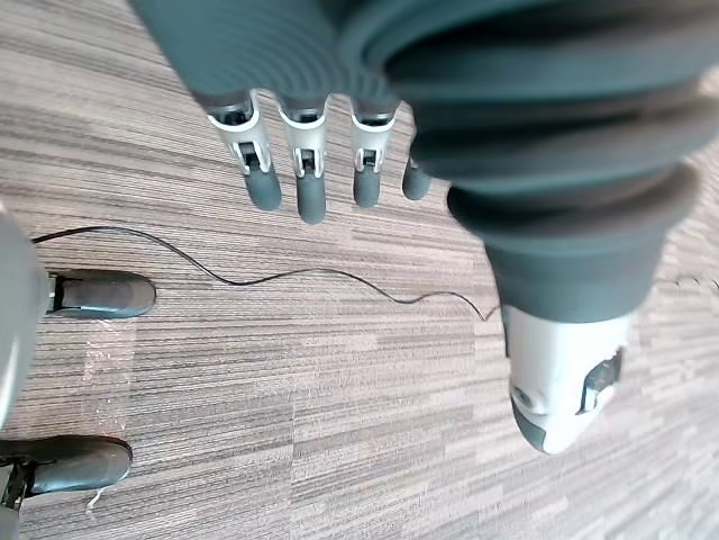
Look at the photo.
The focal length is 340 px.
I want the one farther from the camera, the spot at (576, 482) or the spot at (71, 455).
spot at (576, 482)
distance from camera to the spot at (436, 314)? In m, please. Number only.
0.802
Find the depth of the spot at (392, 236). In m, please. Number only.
0.753
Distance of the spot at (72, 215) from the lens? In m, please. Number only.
0.501
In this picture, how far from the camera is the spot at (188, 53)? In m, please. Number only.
0.065
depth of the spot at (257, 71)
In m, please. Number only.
0.070
